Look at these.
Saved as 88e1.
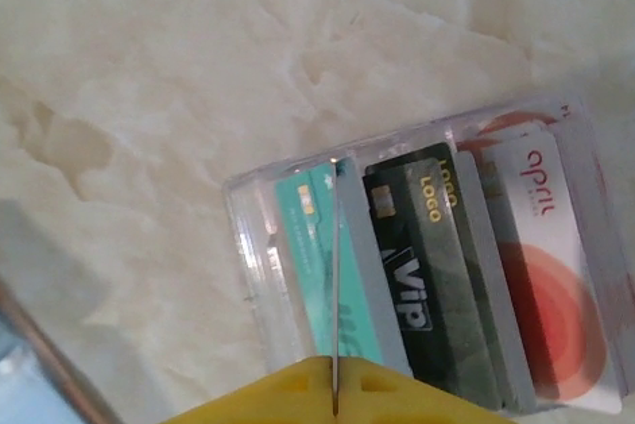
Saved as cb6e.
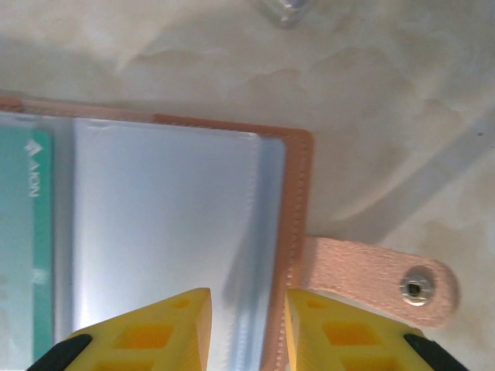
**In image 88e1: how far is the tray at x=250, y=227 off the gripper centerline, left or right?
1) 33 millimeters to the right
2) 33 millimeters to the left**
2) 33 millimeters to the left

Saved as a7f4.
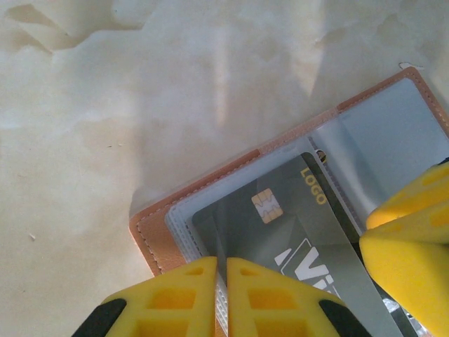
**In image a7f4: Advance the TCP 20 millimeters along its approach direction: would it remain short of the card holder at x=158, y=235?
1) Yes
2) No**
2) No

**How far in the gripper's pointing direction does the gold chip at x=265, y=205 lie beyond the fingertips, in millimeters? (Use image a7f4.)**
17 millimeters

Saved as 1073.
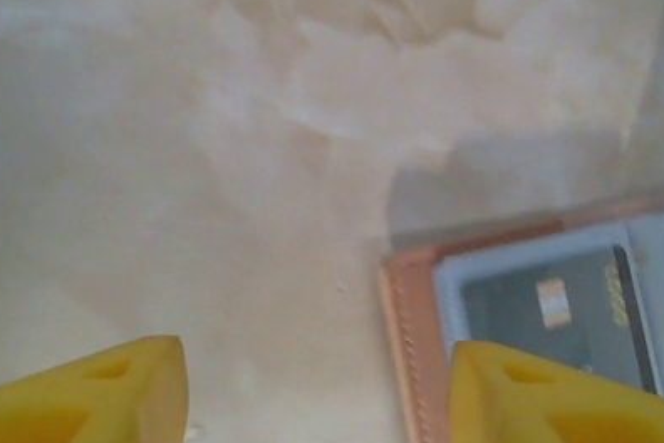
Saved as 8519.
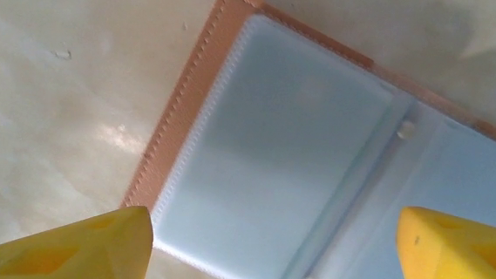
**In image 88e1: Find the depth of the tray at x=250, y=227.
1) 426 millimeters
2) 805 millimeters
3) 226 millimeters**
3) 226 millimeters

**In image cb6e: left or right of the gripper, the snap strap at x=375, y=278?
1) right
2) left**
1) right

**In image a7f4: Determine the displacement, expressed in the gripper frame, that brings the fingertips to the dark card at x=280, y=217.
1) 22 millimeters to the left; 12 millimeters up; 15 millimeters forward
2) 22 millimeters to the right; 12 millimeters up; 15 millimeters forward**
2) 22 millimeters to the right; 12 millimeters up; 15 millimeters forward

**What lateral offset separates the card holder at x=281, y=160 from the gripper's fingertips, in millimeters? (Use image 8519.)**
3 millimeters to the right

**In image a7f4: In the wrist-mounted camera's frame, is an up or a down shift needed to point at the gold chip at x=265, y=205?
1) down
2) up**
2) up

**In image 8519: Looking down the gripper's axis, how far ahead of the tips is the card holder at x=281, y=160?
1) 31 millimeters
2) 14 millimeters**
1) 31 millimeters

